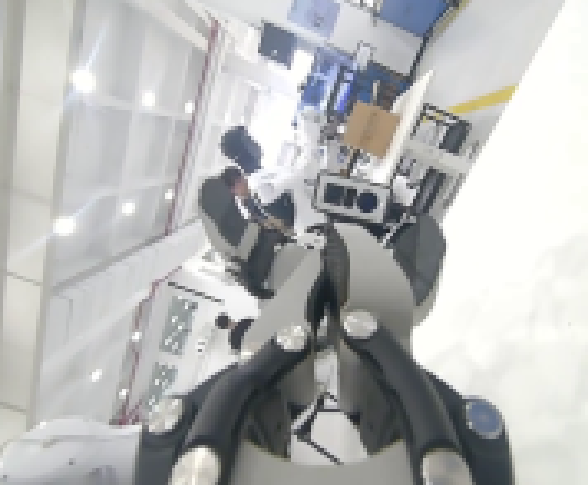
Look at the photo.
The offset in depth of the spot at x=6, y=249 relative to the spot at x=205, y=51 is -167 centimeters.
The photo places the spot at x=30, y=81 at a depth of 331 centimeters.
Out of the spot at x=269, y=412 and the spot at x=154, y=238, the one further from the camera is the spot at x=154, y=238.
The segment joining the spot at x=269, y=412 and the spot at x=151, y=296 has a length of 634 centimeters.
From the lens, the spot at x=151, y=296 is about 590 centimeters away.
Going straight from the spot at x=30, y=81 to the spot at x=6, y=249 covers 169 centimeters.
